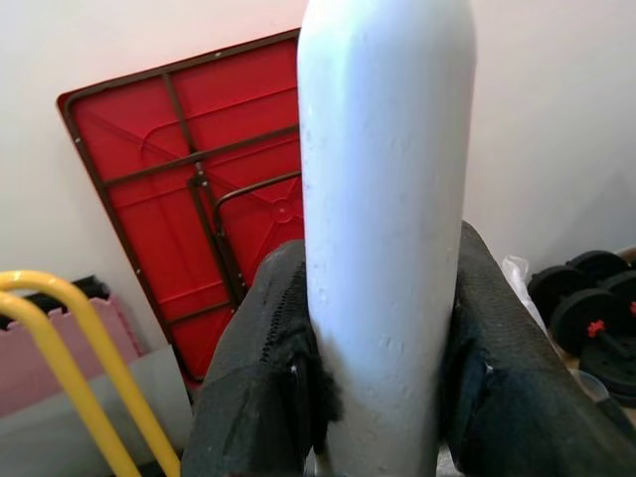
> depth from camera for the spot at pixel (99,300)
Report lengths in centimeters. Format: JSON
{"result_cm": 105.6}
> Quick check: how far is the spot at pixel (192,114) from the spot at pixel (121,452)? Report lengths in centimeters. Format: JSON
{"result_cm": 79.3}
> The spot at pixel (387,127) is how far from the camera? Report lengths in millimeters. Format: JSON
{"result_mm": 56}
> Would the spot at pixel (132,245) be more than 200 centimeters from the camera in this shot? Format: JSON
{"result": false}
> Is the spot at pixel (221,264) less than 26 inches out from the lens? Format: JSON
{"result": false}
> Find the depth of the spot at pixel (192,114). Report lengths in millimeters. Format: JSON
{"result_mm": 991}
